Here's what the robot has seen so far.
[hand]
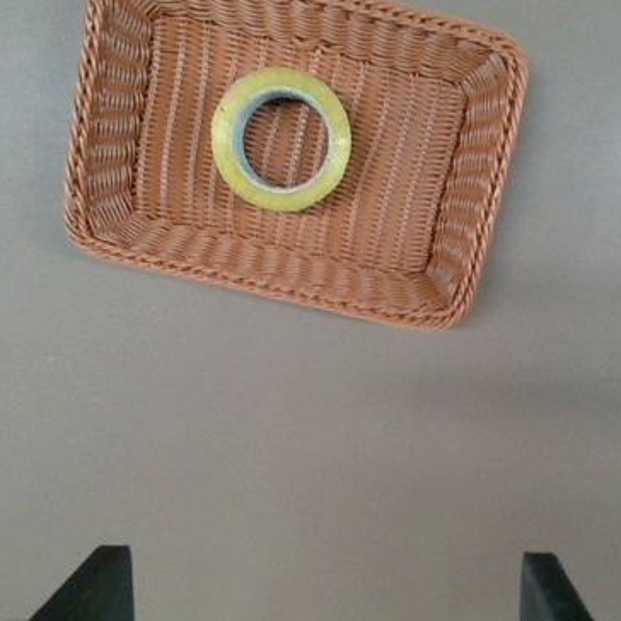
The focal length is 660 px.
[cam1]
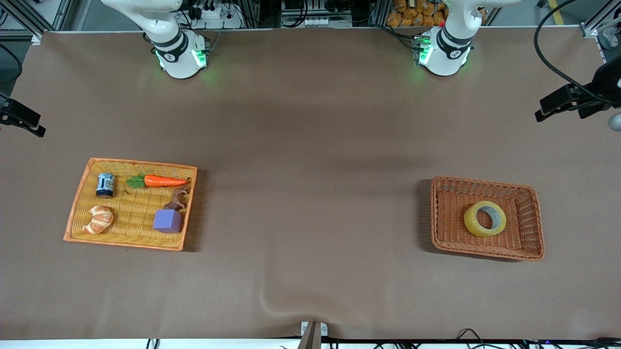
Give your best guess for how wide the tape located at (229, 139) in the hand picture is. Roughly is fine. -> about 11 centimeters
